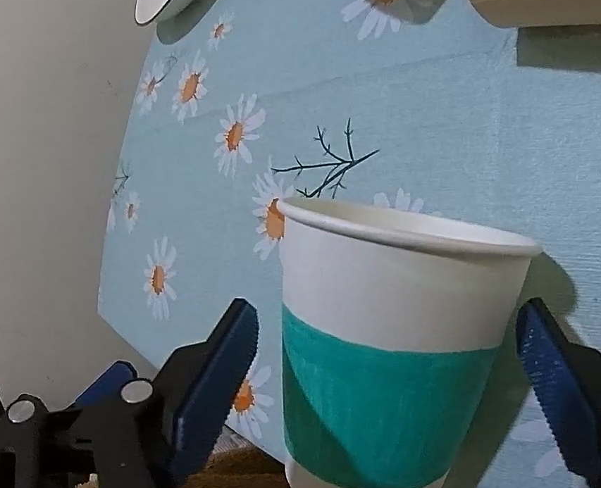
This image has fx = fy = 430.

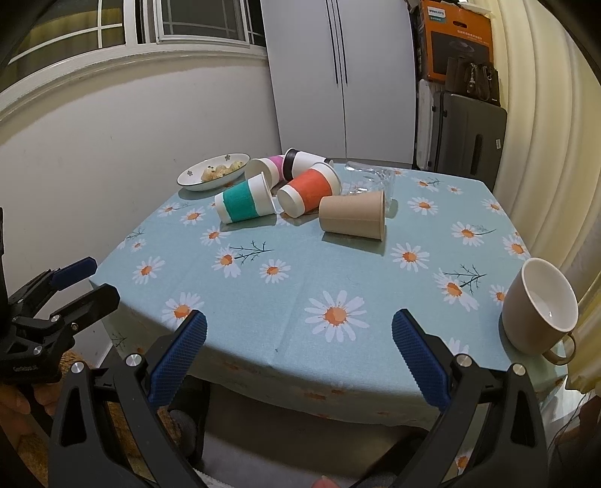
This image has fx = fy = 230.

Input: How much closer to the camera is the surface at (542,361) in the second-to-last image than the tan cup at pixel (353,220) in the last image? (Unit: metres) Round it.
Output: 0.20 m.
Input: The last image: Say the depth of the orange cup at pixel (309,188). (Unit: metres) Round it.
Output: 0.35 m.
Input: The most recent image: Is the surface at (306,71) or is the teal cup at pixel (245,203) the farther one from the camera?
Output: The surface at (306,71).
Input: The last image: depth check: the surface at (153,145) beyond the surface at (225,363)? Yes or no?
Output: Yes.
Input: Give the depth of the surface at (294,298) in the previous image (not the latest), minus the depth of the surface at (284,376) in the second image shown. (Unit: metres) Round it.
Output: -0.09 m.
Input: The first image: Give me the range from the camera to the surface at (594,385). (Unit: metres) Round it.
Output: 0.07 m.
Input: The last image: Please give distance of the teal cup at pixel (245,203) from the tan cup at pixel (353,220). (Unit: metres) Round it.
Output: 0.17 m.
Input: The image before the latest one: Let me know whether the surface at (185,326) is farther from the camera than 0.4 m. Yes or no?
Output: No.
